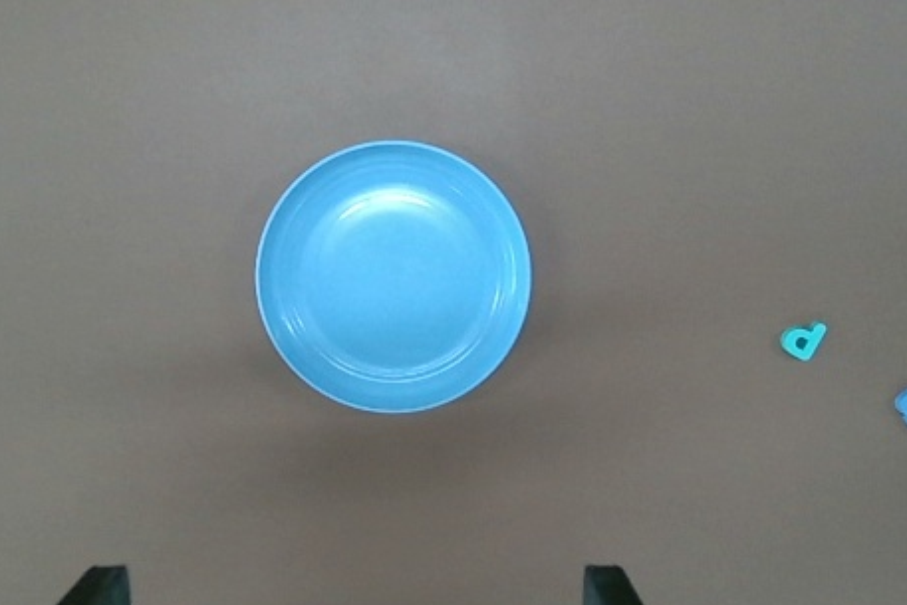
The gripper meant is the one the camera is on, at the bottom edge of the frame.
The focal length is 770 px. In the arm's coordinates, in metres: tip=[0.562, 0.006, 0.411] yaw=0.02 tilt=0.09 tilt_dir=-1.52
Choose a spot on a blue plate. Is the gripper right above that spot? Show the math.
Blue plate: at (393, 278)
Spot straight below the gripper: (391, 277)
Gap right in the image ≈ 0.002 m
Gap up in the image ≈ -0.001 m
Image right, in the arm's axes = (cos(yaw), sin(yaw)) = (cos(0.02), sin(0.02)) = (1.000, 0.020)
Image up, in the arm's axes = (-sin(yaw), cos(yaw)) = (-0.020, 1.000)
Move = gap right × image right + gap up × image up = 0.002 × (1.000, 0.020) + (-0.001) × (-0.020, 1.000) = (0.002, -0.001) m
Goal = tip + move = (0.562, 0.006) + (0.002, -0.001) = (0.564, 0.005) m
Length of the move = √(0.002² + (-0.001)²) = 0.002 m
Lined up (within 0.02 m)? 0.002 < 0.02, so yes
